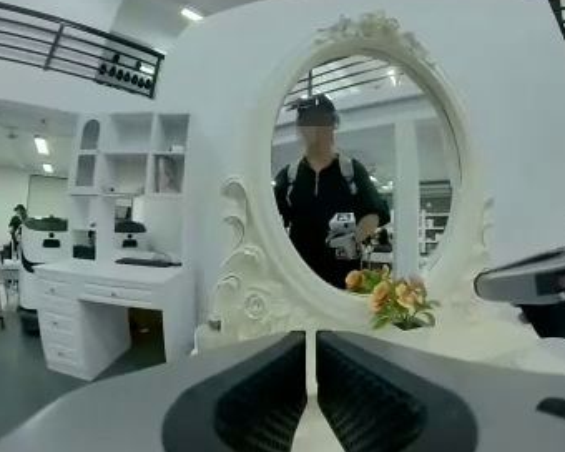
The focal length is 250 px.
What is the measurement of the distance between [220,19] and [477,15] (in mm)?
2390

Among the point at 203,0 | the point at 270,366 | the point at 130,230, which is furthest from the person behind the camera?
the point at 203,0

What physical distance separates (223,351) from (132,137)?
219.3 cm

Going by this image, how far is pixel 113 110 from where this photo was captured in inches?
65.37

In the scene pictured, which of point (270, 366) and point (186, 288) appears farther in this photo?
point (186, 288)

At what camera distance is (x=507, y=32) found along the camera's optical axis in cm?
61.9

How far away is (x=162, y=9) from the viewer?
3483 millimetres

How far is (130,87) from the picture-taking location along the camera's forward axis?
3181 mm

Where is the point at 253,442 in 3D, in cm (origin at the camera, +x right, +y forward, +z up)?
(-1.1, 7.0, -7.3)

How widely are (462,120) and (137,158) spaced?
197.9cm

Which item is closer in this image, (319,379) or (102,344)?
(319,379)

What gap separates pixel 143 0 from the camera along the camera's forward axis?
3.149 meters

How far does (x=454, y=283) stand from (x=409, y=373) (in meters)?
0.541

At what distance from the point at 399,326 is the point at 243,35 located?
2337 mm

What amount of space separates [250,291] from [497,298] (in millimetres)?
375

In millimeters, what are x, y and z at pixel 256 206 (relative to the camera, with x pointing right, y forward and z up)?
(-46, 445, 34)

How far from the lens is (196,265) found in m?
1.873

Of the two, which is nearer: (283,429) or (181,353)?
(283,429)

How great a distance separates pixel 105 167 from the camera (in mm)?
1684

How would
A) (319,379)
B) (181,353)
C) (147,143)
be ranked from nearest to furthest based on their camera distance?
(319,379)
(181,353)
(147,143)

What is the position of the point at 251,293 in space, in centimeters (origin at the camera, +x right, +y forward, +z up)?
(-5.6, 44.8, -12.1)

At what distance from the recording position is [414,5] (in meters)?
0.875

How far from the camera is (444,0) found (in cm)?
77.7
